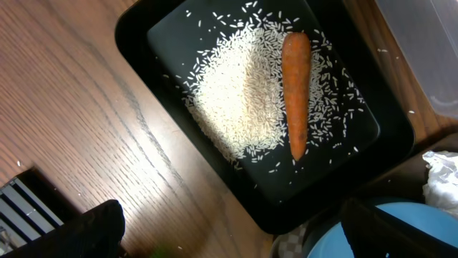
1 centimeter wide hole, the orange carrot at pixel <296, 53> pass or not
No.
